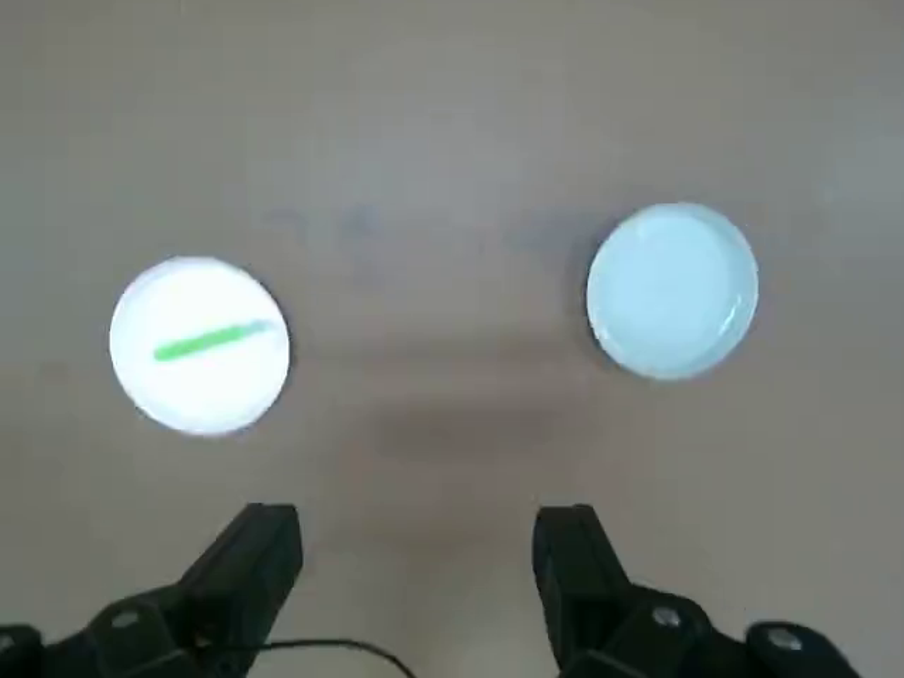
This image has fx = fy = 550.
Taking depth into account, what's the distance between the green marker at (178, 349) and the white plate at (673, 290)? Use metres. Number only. 0.53
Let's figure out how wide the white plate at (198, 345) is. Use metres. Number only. 0.19
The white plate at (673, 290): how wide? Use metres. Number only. 0.19
